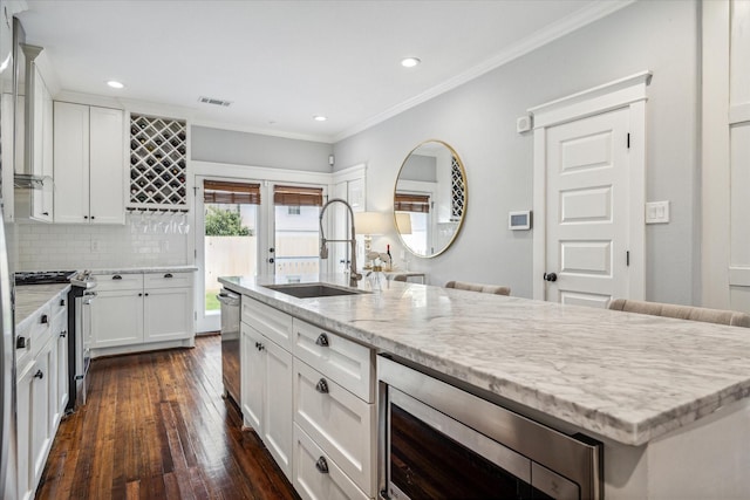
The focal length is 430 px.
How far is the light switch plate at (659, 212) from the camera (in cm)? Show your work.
Edge pixels: (645, 212), (669, 212)
Real span ≈ 14.6 cm
Span in pixels = 669 − 645 = 24 px
Depth = focal length × real span ÷ span in pixels = 430 × 14.6 ÷ 24 = 261.6 cm
